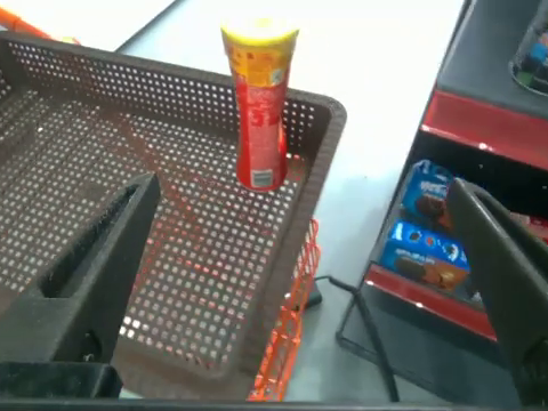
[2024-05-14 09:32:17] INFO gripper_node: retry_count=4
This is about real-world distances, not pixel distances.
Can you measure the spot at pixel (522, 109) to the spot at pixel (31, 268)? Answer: 539 millimetres
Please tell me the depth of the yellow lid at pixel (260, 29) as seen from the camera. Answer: 296 millimetres
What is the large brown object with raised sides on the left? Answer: It is a plastic basket or crate.
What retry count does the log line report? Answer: The log line reports a retry count of 4.
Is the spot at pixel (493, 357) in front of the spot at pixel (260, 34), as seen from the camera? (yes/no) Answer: no
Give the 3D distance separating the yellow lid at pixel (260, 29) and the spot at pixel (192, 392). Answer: 309 millimetres
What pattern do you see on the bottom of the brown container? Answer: It has a grid of small holes.
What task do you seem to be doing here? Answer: You seem to be picking up or placing the red can with the yellow top at the brown basket.
